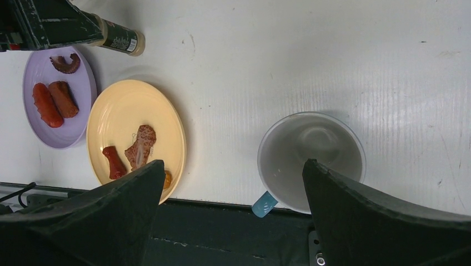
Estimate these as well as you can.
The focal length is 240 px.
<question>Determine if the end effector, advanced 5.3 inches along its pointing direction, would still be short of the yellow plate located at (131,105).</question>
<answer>yes</answer>
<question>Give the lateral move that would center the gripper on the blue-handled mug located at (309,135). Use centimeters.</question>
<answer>8.7 centimeters right</answer>
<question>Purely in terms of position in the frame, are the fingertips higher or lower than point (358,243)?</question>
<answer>higher</answer>
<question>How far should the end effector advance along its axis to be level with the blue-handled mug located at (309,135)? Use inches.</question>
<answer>approx. 3.8 inches</answer>
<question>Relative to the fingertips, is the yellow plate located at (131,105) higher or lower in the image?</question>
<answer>higher</answer>
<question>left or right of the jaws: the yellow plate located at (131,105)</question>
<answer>left</answer>
